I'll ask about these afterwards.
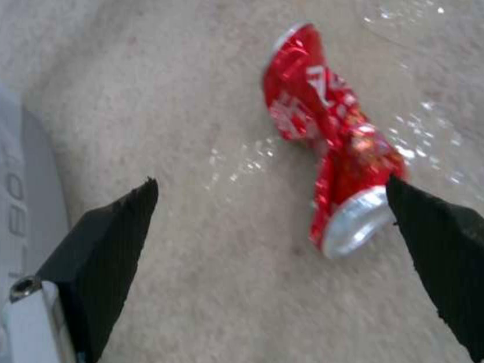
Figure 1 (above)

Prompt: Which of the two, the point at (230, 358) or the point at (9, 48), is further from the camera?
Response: point at (9, 48)

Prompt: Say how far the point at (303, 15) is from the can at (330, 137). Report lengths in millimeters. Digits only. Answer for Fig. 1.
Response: 113

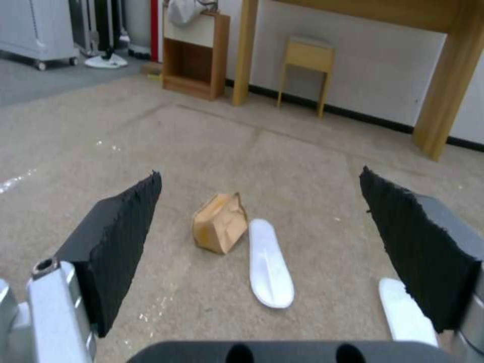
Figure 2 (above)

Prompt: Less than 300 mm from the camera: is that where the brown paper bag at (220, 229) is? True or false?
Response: false

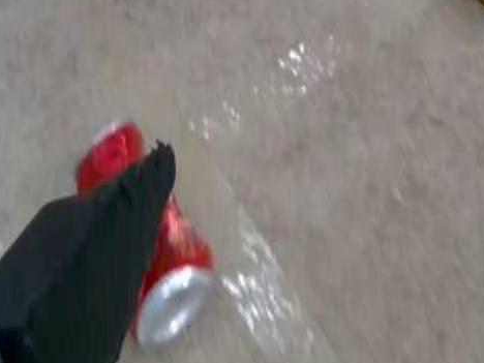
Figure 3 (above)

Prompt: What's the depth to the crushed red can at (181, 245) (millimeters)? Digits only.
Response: 342

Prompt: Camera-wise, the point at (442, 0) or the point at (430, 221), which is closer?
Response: point at (430, 221)

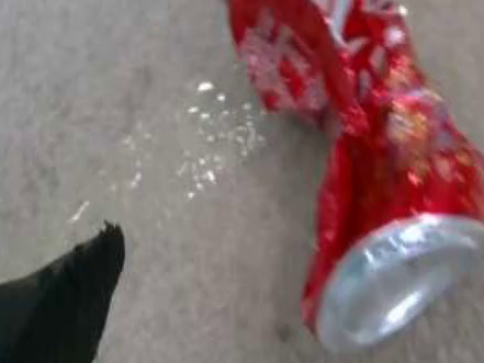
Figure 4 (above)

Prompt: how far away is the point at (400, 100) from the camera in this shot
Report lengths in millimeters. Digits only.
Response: 166

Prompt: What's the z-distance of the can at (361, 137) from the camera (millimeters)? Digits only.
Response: 170

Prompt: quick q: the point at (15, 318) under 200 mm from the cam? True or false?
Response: true

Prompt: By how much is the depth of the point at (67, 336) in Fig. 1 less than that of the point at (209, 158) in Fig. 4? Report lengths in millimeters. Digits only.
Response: 154

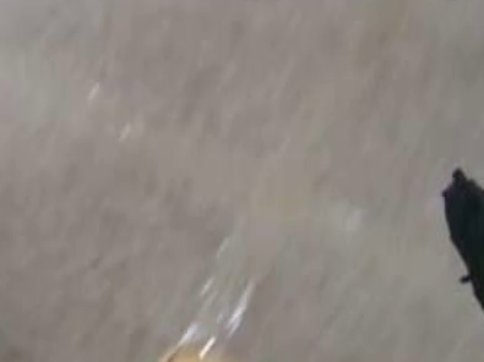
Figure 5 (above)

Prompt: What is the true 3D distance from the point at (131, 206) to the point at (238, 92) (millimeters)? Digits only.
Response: 153

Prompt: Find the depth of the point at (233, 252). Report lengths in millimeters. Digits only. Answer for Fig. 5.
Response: 493

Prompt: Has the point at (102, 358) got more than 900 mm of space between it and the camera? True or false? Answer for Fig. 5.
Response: false

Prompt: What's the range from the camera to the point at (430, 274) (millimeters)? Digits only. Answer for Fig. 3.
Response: 383

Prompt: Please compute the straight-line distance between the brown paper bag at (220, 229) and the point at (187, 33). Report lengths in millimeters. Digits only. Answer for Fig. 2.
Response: 1326

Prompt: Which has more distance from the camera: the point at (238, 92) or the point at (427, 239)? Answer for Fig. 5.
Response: point at (238, 92)

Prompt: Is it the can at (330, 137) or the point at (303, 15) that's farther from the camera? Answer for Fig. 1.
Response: point at (303, 15)

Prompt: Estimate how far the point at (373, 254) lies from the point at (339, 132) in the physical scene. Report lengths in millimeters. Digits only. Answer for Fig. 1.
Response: 64

